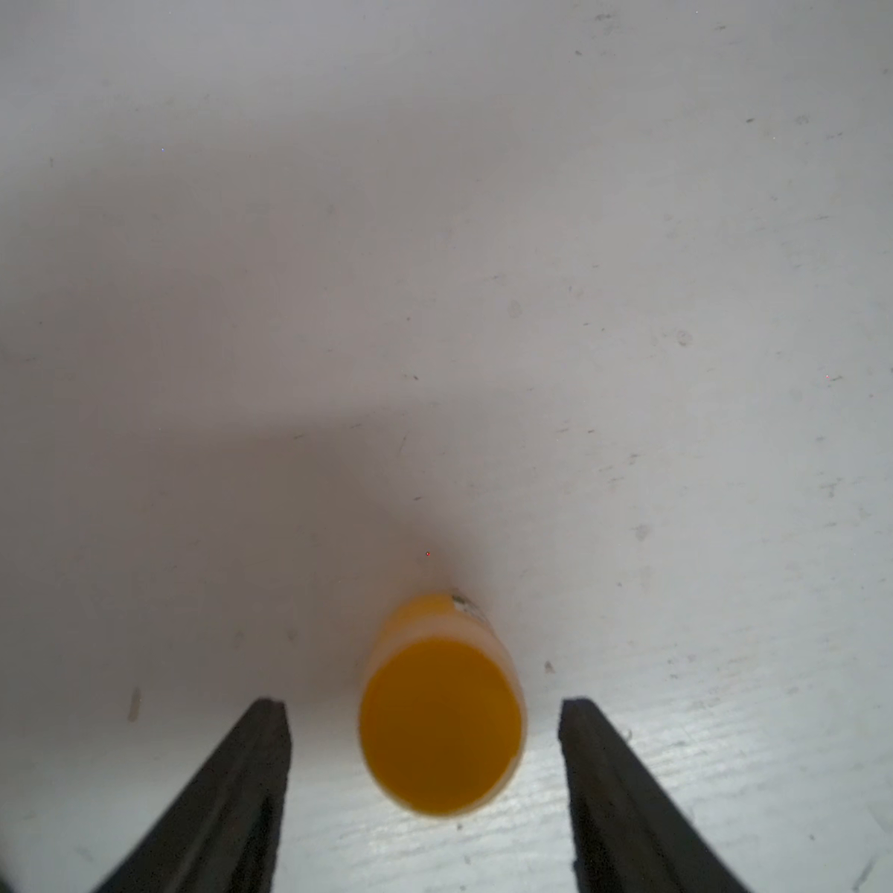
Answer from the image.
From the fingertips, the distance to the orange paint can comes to 4 millimeters.
